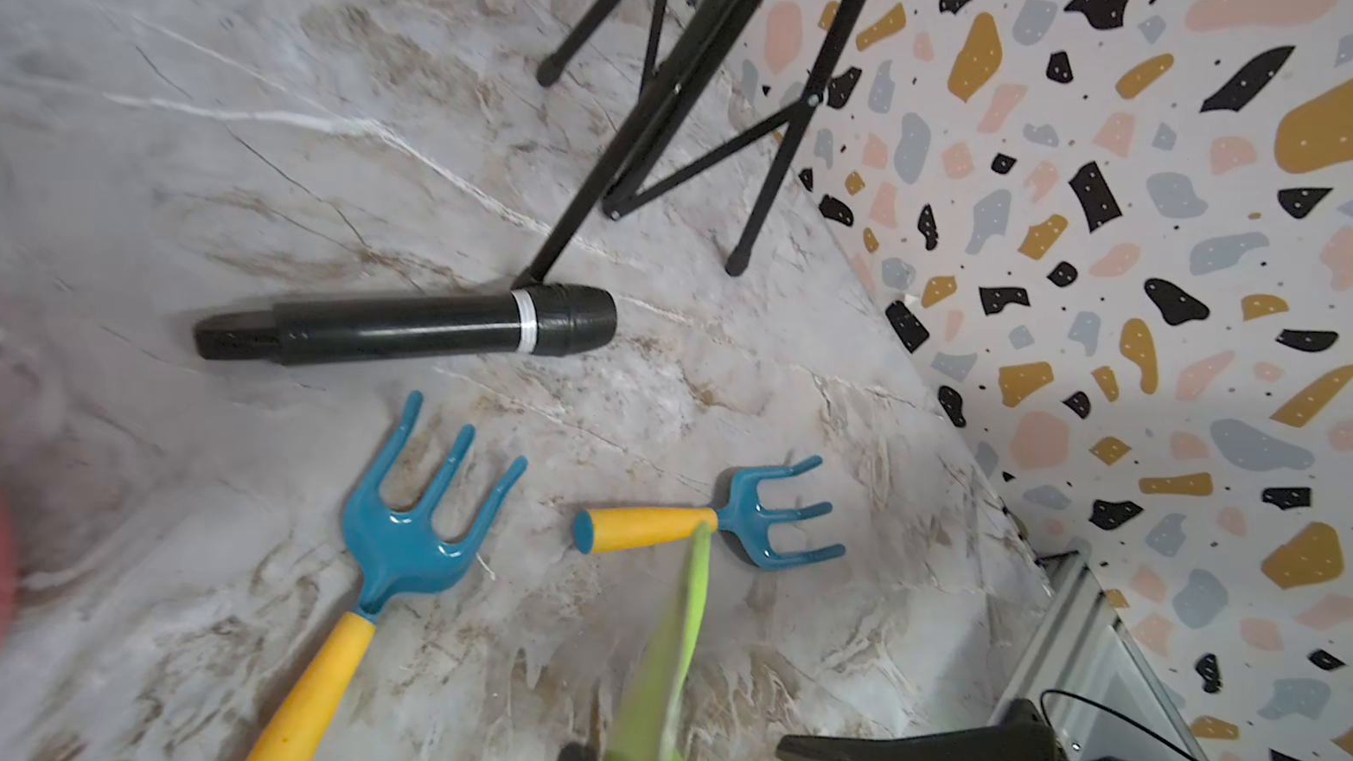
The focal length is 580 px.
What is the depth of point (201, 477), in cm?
28.0
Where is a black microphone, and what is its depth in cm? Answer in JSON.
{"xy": [542, 320], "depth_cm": 35.5}
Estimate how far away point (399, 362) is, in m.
0.346
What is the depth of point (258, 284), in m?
0.322
